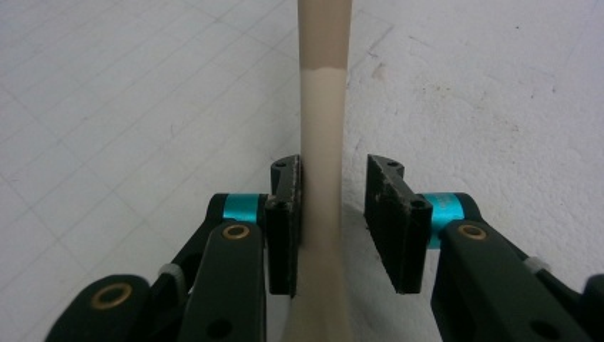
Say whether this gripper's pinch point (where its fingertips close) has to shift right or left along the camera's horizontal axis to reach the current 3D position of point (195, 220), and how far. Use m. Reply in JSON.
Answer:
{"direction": "left", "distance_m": 0.047}

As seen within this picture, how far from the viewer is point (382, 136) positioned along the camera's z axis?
0.406 ft

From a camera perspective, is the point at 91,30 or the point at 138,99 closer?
the point at 138,99

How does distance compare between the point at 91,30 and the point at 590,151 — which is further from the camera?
the point at 91,30

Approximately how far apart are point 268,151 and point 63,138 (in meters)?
0.089

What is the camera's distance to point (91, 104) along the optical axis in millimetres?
139

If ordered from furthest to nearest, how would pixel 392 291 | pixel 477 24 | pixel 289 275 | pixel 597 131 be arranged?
pixel 477 24, pixel 597 131, pixel 392 291, pixel 289 275

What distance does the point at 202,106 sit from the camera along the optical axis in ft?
0.444

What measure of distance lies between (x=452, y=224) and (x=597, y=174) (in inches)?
3.41

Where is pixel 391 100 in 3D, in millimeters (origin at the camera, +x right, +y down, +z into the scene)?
(38, -30, 132)

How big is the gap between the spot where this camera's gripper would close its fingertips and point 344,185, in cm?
0.7

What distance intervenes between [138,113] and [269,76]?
0.060 m

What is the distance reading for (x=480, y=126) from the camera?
0.406 feet

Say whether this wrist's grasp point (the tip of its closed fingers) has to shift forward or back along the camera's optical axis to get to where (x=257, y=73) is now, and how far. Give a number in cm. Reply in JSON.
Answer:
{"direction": "forward", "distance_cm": 3.1}

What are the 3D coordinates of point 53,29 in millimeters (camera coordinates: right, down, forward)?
(-134, -76, 166)

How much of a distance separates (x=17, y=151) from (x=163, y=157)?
64mm

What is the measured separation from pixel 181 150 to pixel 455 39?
0.136 m

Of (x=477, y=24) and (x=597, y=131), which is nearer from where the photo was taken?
(x=597, y=131)

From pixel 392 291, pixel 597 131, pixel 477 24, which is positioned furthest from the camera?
pixel 477 24

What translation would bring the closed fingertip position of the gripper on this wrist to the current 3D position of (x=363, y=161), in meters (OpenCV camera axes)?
(0.015, -0.010, 0.007)

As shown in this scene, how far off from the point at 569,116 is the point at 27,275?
21.0 centimetres

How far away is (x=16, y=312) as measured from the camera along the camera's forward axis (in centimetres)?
9.9

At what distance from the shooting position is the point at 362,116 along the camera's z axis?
0.423 feet

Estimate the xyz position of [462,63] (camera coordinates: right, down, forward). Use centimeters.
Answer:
(7.3, -4.9, 14.0)

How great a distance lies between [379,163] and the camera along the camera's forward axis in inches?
3.49

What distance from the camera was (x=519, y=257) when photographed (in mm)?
63

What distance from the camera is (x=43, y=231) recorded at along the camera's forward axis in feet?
0.367
